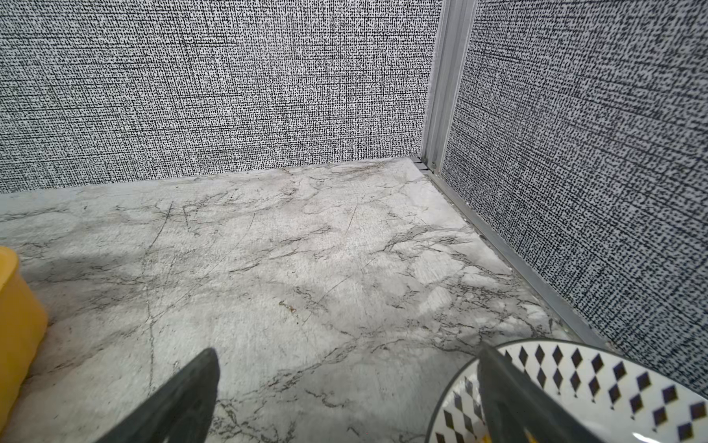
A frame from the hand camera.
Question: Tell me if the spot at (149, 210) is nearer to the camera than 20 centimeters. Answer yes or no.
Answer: No.

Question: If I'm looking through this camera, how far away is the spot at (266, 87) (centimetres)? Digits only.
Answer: 40.6

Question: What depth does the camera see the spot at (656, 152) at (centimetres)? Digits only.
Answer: 22.6

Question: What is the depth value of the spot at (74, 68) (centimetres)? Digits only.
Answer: 34.7

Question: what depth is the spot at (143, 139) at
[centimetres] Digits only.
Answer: 40.2

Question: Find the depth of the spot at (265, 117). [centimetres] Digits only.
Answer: 42.7

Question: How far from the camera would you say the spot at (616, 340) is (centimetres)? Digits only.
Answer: 26.8

